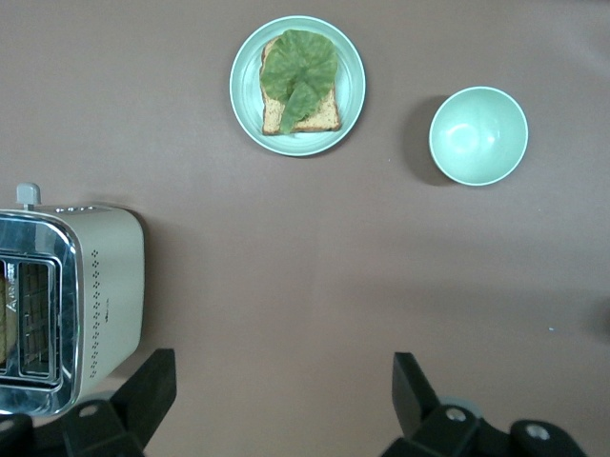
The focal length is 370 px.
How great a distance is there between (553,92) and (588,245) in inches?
9.54

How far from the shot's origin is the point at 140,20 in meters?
0.558

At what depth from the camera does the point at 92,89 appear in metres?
0.572

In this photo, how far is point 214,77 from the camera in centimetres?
56.4

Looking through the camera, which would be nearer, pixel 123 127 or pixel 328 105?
pixel 328 105

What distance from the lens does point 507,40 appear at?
544 millimetres

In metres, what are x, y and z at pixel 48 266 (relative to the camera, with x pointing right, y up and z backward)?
(-0.300, -0.039, -0.423)

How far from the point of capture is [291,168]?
57.6 centimetres

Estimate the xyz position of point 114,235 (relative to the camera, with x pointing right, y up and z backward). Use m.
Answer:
(-0.266, -0.004, -0.505)

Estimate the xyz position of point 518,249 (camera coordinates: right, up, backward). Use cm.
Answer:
(33.3, -2.7, -57.9)

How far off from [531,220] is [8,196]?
0.838 meters

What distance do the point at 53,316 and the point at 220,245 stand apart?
0.789ft

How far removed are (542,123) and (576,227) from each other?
0.558ft

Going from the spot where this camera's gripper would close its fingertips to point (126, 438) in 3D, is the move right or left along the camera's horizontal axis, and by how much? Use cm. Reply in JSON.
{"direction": "left", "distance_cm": 3.3}

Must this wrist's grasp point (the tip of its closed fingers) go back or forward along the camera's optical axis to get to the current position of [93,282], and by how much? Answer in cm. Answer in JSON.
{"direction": "forward", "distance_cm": 29.0}

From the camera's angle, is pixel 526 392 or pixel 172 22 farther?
pixel 526 392

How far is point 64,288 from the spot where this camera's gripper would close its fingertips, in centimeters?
37.9

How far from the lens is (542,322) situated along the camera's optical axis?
1.937 ft

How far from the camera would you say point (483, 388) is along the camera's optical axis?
0.606m

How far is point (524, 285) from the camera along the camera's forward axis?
0.585m

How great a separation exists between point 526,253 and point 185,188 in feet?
1.803

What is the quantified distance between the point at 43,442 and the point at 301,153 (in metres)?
0.493

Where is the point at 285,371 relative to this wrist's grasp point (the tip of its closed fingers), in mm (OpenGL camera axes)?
(-27, -170, -451)

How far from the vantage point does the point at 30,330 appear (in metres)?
0.452

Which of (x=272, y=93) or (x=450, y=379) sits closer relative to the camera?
(x=272, y=93)
